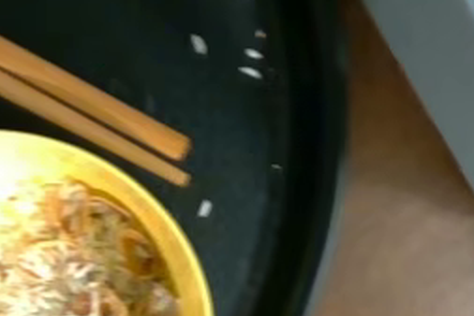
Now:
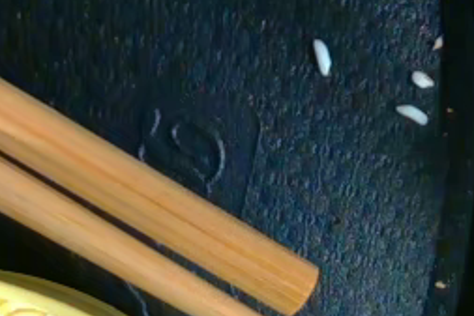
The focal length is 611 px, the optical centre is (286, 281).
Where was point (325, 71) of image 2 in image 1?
[201, 51]
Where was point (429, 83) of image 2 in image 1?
[258, 55]
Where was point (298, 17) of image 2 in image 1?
[185, 24]
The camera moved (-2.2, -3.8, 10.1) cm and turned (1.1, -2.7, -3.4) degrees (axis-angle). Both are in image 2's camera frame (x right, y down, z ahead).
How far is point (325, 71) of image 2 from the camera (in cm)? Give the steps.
In image 1: (201, 51)
Lens distortion: small
Corrected for the turn = (201, 51) rotated by (-1.1, 2.7, 3.4) degrees = (244, 62)
Parallax in x = 244 - 325 = -81 px
Pixels from centre = 244 - 286 = -42 px
Depth = (focal length · move right - pixels from centre · move ahead) / parallax = (611 · (-2.2) - (-42) · 10.1) / (-81) = (-1344.2 - (-424.2)) / (-81) = -920 / (-81) = 11.4 cm
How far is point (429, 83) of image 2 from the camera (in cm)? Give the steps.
In image 1: (258, 55)
Lens distortion: small
Corrected for the turn = (258, 55) rotated by (-1.1, 2.7, 3.4) degrees = (300, 68)
Parallax in x = 300 - 429 = -129 px
Pixels from centre = 300 - 286 = 14 px
Depth = (focal length · move right - pixels from centre · move ahead) / parallax = (611 · (-2.2) - 14 · 10.1) / (-129) = (-1344.2 - 141.4) / (-129) = -1485.6 / (-129) = 11.5 cm
